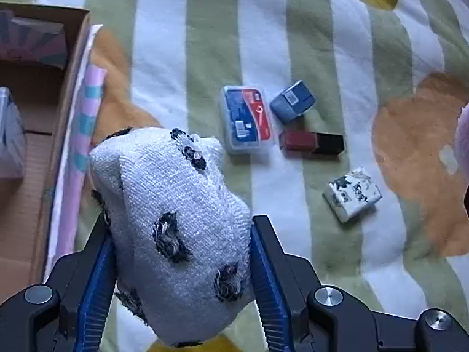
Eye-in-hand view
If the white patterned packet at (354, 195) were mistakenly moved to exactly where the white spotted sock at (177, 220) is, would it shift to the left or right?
left
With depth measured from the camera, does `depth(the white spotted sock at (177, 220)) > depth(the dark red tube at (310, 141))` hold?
no
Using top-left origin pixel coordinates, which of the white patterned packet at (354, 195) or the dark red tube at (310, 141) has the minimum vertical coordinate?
the dark red tube
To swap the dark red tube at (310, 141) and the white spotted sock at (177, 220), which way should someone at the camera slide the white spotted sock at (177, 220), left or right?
right
